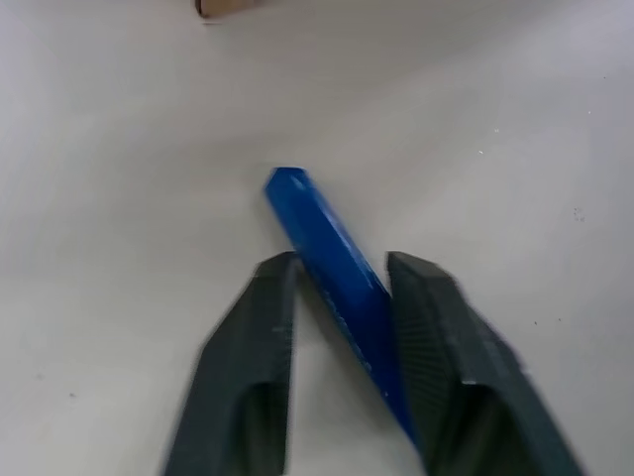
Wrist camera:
Prompt: Which of point (461, 301) or point (339, 169) is the shorter distance from the camera?
Response: point (461, 301)

Prompt: depth check: point (251, 183) beyond point (290, 373)?
Response: yes

Prompt: how far away is point (339, 169) from point (461, 301)
Response: 5.3 cm

Prompt: Which is farther out, point (283, 209) or point (464, 334)?
Response: point (283, 209)

Prompt: how far away is point (251, 183) from point (283, 209)
Response: 1.3 cm

Prompt: Depth of point (369, 416) from the viewer?
Response: 8.9 cm

Prompt: What's the straight distance from point (290, 373) over to point (369, 416)?
Response: 3.0 cm

